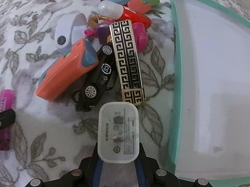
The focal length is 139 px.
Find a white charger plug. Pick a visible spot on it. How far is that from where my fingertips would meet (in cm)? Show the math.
Where the fingertips would meet: at (118, 148), depth ≈ 12.9 cm
White charger plug: at (118, 132), depth ≈ 9.1 cm
Ahead = object depth - fingertip depth = 9.1 - 12.9 = -3.8 cm
Right of the fingertips ≈ 0.0 cm
Down from the fingertips ≈ -2.2 cm
Total distance = √(ahead² + right² + down²) = √((-3.8)² + 0.0² + (-2.2)²) = 4.4 cm
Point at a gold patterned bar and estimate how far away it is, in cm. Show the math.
Location: (129, 57)
Edge pixels: (116, 65), (139, 61)
Size in pixels = √((139 - 116)² + (65 - 61)²) = 23 px
Real size ≈ 2.0 cm
Depth = focal length × real size / size in pixels = 139 × 2.0 / 23 = 12.1 cm
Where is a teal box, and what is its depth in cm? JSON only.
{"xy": [227, 78], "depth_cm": 13.8}
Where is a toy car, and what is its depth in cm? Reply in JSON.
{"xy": [98, 82], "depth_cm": 11.4}
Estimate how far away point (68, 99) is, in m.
0.14
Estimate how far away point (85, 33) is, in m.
0.15
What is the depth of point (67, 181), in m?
0.07
